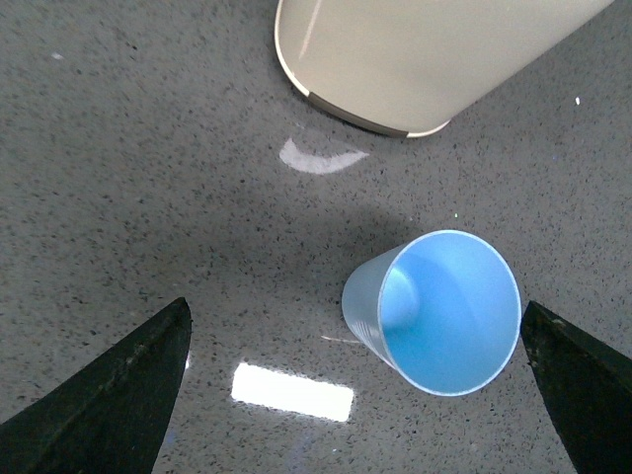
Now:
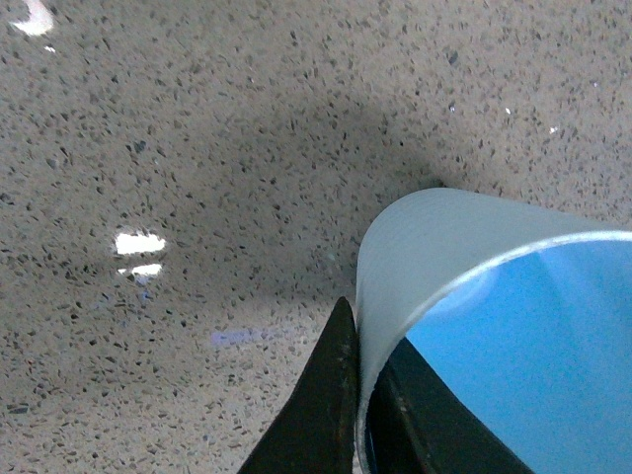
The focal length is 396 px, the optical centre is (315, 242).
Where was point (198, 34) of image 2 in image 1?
[504, 205]
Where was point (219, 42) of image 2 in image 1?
[511, 210]
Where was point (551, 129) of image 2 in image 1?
out of view
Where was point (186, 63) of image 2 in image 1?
[499, 216]
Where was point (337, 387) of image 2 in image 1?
on the gripper
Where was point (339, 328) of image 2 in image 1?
on the gripper
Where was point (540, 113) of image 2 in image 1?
out of view
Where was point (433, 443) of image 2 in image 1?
on the gripper
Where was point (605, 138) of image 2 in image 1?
out of view
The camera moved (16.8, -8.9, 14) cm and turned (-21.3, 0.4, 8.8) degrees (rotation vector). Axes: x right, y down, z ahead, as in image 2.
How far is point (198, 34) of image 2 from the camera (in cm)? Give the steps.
In image 1: (504, 205)
Lens distortion: small
Without the rotation = (504, 205) rotated by (21.3, -0.4, -8.8) degrees = (504, 10)
Shift in x = 504 - 198 = 306 px
Pixels from centre = 504 - 315 = 189 px
Depth = (focal length * move right - pixels from centre * move ahead) / shift = (396 * 16.8 - 189 * 14) / 306 = (6652.8 - 2646) / 306 = 4006.8 / 306 = 13.1 cm
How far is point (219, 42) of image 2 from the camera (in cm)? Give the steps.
In image 1: (511, 210)
Lens distortion: small
Without the rotation = (511, 210) rotated by (21.3, -0.4, -8.8) degrees = (511, 15)
Shift in x = 511 - 219 = 292 px
Pixels from centre = 511 - 315 = 196 px
Depth = (focal length * move right - pixels from centre * move ahead) / shift = (396 * 16.8 - 196 * 14) / 292 = (6652.8 - 2744) / 292 = 3908.8 / 292 = 13.4 cm
